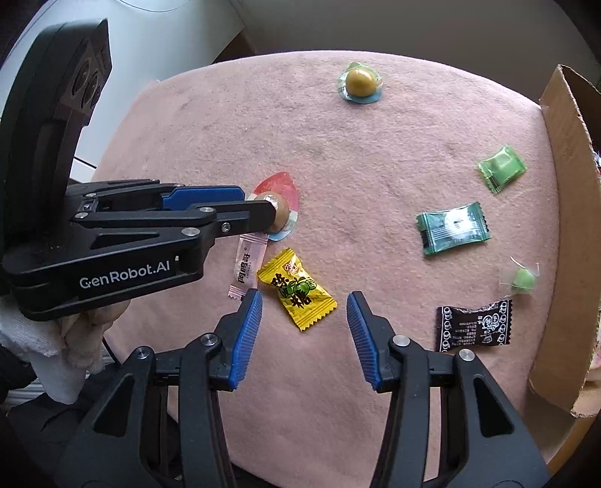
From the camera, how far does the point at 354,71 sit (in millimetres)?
151

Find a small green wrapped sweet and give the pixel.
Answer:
(522, 279)

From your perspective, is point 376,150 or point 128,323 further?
point 128,323

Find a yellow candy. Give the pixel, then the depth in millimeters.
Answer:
[296,289], 140 millimeters

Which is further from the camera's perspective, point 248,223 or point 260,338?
point 260,338

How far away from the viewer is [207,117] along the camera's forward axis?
218mm

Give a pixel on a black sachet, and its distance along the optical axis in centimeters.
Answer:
(474, 324), 10.0 centimeters

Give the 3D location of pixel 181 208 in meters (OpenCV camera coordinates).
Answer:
(-0.078, -0.019, 0.134)

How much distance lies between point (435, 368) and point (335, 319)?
0.08 meters

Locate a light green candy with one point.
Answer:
(501, 168)

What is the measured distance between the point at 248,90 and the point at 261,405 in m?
0.29

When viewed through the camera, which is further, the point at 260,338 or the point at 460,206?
the point at 260,338

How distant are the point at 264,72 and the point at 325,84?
0.270 ft

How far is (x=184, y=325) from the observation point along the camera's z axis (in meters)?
0.17

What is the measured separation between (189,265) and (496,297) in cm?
16.9

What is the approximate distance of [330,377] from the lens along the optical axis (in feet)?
0.41

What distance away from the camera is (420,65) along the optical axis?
0.498ft

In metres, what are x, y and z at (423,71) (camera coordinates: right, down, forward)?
(0.112, -0.153, 0.150)

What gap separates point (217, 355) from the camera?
0.07 m

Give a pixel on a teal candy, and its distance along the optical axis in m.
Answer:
(452, 227), 0.120 m

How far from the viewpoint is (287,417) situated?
0.414 feet

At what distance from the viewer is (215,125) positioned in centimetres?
20.9
